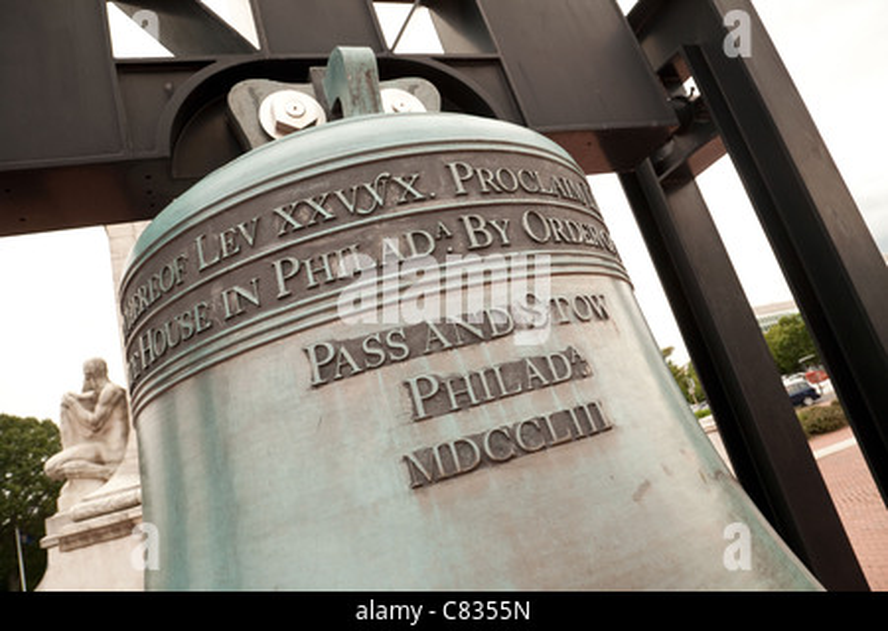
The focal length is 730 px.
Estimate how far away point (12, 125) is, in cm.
207.9
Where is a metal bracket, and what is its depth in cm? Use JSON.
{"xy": [324, 97], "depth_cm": 218.6}
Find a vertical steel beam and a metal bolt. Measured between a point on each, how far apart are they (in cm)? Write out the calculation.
Vertical steel beam: at (739, 377), depth ≈ 310.8 cm
Metal bolt: at (289, 113), depth ≈ 209.9 cm
Difference in the image plane ≈ 190.3 cm
Depth difference = 310.8 - 209.9 = 100.9 cm
Distance = √(difference in the image plane² + depth difference²) = √(190.3² + 100.9²) = 215.4 cm
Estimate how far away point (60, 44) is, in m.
2.226
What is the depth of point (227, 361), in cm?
162.6
